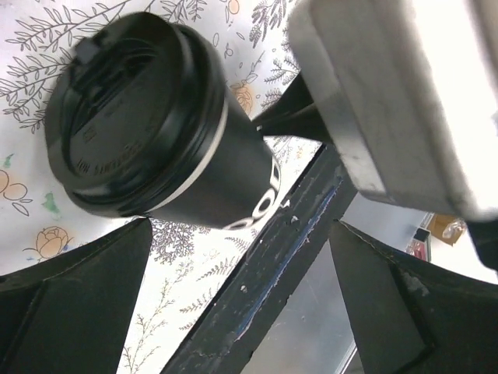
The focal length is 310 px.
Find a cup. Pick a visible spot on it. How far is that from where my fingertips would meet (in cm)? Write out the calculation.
Where the fingertips would meet: pixel (240, 226), depth ≈ 14.9 cm
Cup: pixel (156, 132), depth ≈ 10.2 cm
Ahead = object depth - fingertip depth = 10.2 - 14.9 = -4.7 cm
Right of the fingertips ≈ -2.8 cm
Down from the fingertips ≈ -3.7 cm
Total distance = √(ahead² + right² + down²) = √((-4.7)² + (-2.8)² + (-3.7)²) = 6.6 cm
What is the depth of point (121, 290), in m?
0.12
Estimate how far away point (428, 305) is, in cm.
7.1
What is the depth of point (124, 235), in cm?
11.8
